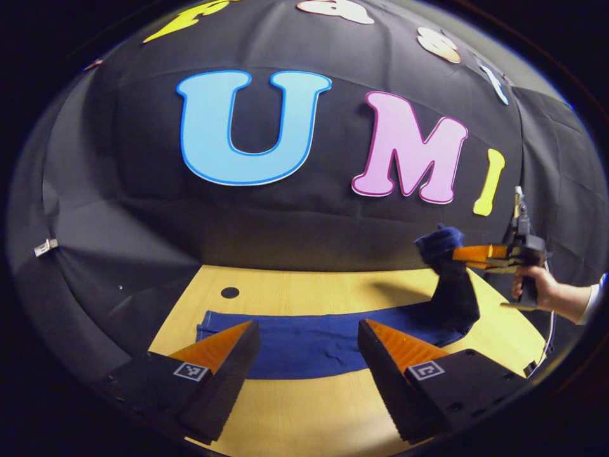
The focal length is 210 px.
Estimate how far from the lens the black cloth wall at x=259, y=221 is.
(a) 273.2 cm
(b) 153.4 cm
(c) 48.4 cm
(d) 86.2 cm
(c)
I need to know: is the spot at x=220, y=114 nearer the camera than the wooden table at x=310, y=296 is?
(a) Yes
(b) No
(a)
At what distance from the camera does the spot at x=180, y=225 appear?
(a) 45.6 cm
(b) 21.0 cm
(a)
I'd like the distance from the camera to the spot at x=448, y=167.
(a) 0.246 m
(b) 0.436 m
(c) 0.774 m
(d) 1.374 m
(b)
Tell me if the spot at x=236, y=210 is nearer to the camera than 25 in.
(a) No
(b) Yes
(b)
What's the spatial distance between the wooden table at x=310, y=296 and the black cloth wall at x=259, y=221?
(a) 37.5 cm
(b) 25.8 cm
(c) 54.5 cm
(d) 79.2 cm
(b)
